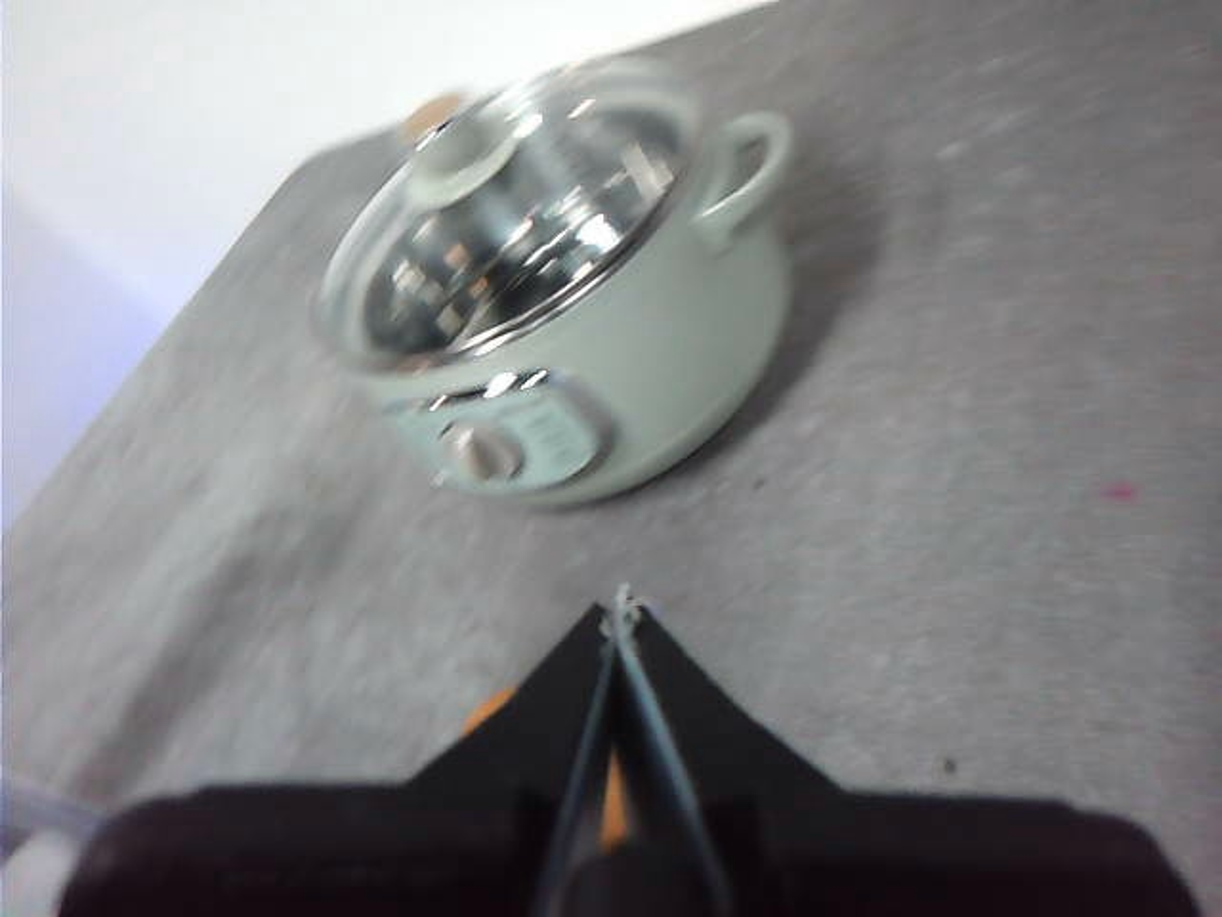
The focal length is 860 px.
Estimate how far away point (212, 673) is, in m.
0.560
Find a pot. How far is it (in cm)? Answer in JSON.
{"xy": [554, 300], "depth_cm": 37.5}
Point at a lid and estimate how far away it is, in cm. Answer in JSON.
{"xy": [524, 195], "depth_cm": 51.8}
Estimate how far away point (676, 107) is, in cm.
41.7
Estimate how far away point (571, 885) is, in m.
0.086
